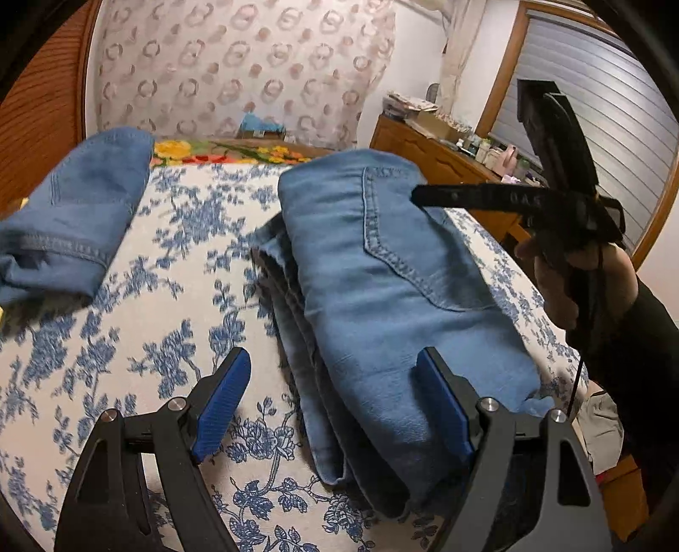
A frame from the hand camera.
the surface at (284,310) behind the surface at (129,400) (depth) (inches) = 2.7
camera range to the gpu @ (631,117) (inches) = Not in frame
